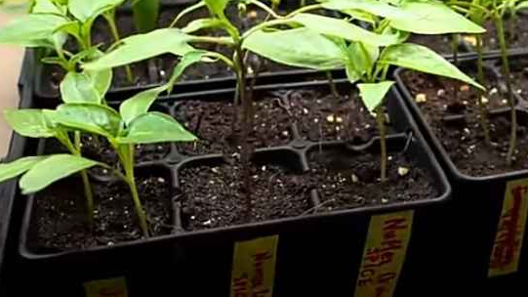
the yellow sticker strip @ [510, 228] estimated length: 4.6 centimeters
camera proximity the green leaf @ [143, 48] vs the yellow sticker strip @ [510, 228]: the green leaf
breadth of the yellow sticker strip @ [510, 228]: 1.2 centimeters
the thin green stem @ [507, 87] width, estimated: 0.2 centimeters
the thin green stem @ [507, 87] depth from viewpoint: 62.1 centimeters
the green leaf @ [143, 48] measured length: 4.3 centimeters
